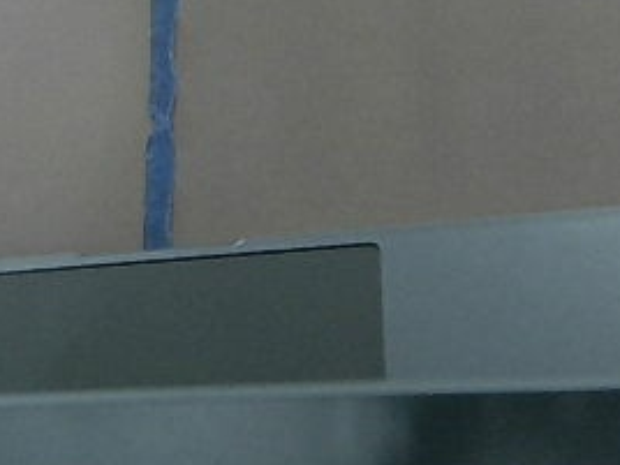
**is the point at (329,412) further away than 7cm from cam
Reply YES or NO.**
YES

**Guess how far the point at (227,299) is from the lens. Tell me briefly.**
The depth is 30.8cm.

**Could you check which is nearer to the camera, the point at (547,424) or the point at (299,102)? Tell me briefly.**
Pretty sure it's the point at (547,424).

